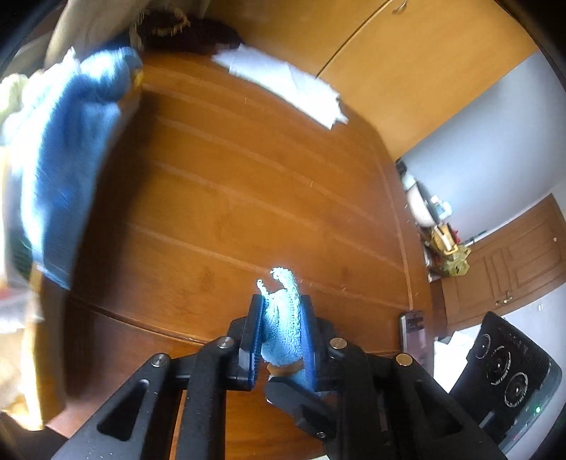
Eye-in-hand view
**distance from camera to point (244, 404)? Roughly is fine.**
0.13 m.

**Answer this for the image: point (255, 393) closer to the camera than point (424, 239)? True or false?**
True.

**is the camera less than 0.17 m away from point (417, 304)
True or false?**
False.

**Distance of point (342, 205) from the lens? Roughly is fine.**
0.29 m.

